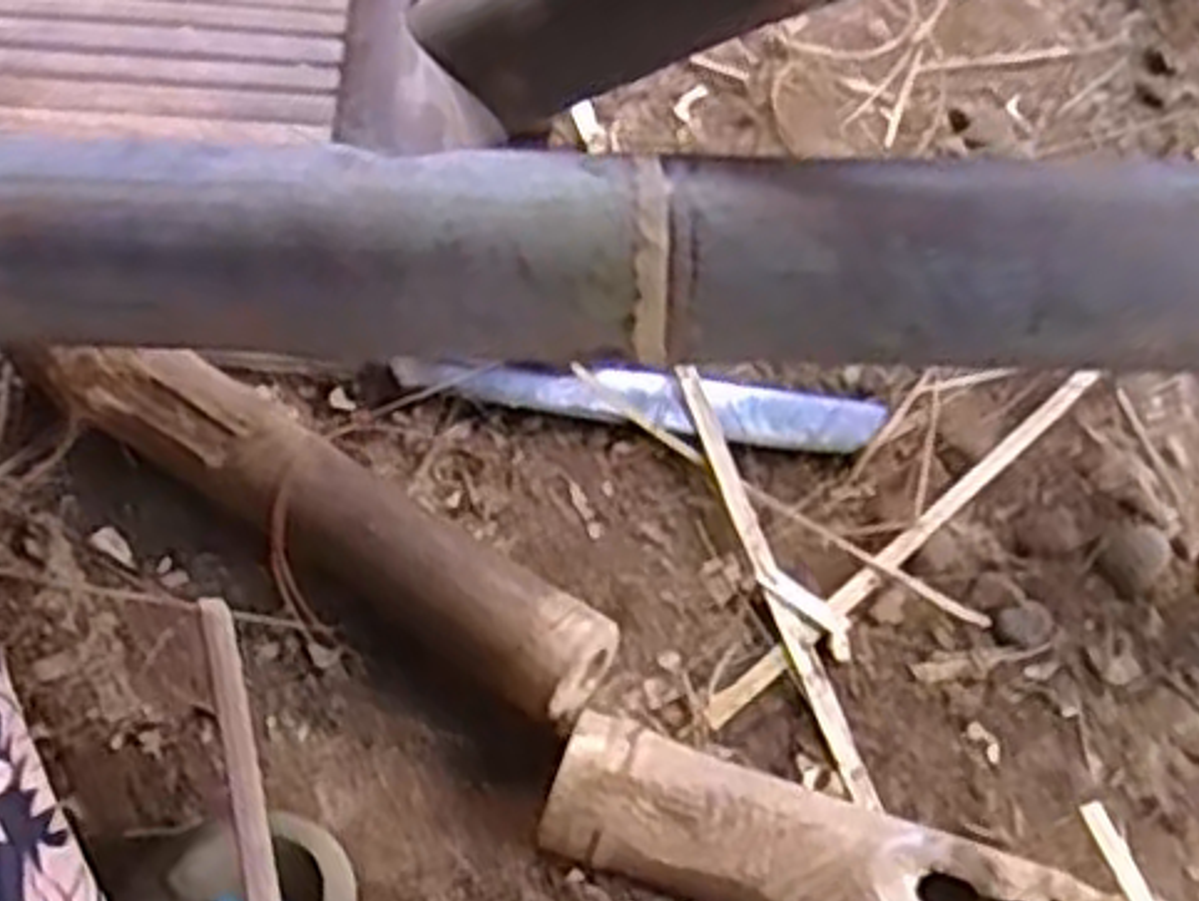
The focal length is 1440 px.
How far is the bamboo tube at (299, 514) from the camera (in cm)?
78.9
